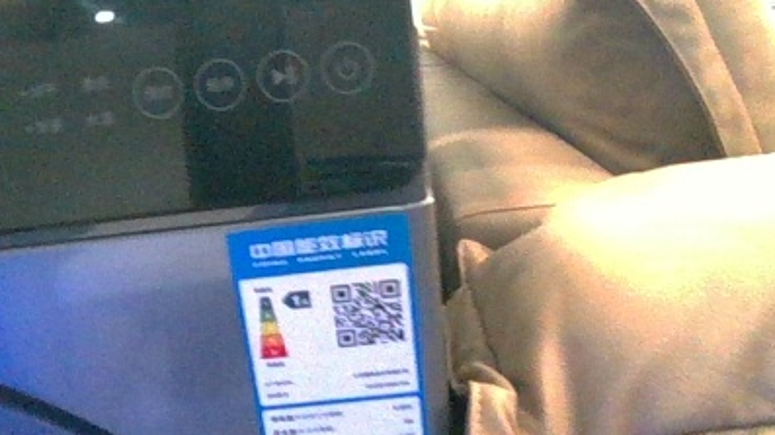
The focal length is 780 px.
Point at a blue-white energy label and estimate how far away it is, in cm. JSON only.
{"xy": [336, 377], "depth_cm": 31.0}
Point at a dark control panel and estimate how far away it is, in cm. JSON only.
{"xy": [45, 84], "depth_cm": 27.4}
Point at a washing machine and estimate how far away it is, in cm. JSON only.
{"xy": [84, 357], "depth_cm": 31.0}
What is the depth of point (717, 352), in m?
0.327
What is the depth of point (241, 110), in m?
0.275
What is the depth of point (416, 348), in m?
0.304
